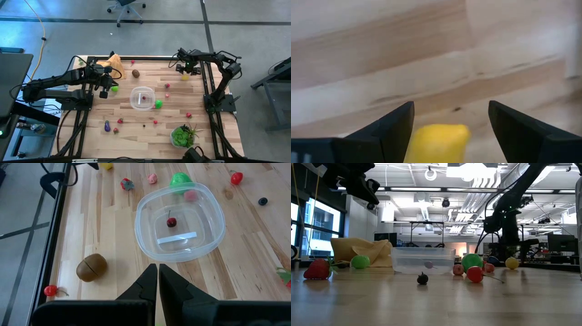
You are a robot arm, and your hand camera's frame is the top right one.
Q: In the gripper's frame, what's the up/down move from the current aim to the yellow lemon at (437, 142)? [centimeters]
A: down: 4.0 centimetres
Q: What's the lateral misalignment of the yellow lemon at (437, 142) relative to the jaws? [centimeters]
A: left: 1.2 centimetres
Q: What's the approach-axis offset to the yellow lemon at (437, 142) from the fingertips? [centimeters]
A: roughly 0.7 centimetres
